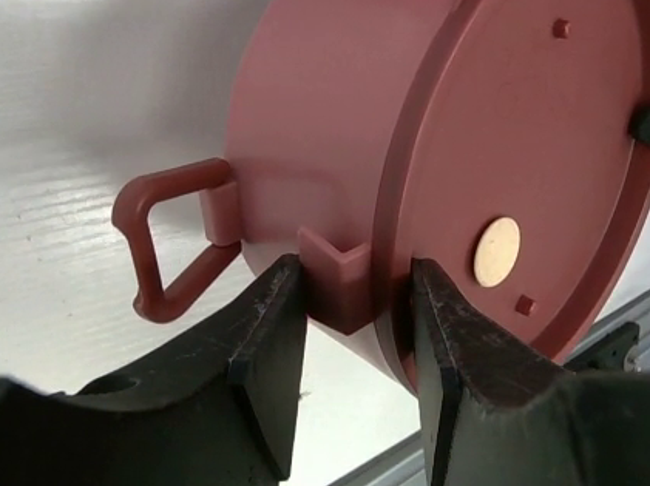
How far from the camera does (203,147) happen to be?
0.819ft

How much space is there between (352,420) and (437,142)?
0.254m

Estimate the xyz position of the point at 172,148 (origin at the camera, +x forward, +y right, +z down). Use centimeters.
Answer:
(24.2, -6.0, -3.7)

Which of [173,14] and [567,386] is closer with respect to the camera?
[567,386]

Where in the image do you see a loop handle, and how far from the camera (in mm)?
[170, 239], 253 mm

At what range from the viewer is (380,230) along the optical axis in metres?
0.121

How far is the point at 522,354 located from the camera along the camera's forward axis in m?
0.082

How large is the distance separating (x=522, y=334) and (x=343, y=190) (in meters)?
0.100

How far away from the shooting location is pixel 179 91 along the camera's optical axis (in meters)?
0.236

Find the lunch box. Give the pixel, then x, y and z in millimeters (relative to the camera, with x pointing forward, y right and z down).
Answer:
[502,85], at (140, 43, -38)

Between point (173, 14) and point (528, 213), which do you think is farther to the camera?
point (173, 14)

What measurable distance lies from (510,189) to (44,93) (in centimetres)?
15.7

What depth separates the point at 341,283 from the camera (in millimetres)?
121

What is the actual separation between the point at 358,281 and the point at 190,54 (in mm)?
150

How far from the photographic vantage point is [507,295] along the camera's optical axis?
18.1 cm

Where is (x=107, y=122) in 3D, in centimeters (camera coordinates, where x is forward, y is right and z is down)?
(22.4, -7.9, -4.4)

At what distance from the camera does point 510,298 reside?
7.21 inches

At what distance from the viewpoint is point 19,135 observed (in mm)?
209

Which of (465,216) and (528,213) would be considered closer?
(465,216)
